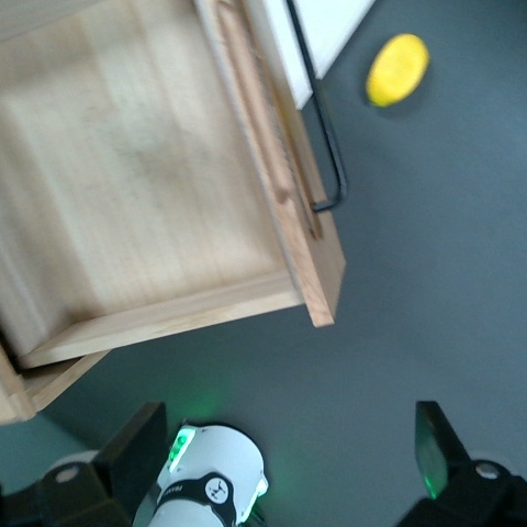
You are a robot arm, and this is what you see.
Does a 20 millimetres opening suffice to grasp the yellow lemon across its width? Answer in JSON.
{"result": false}

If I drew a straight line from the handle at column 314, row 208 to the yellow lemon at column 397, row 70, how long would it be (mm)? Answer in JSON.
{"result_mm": 256}

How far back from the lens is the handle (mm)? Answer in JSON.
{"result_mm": 320}

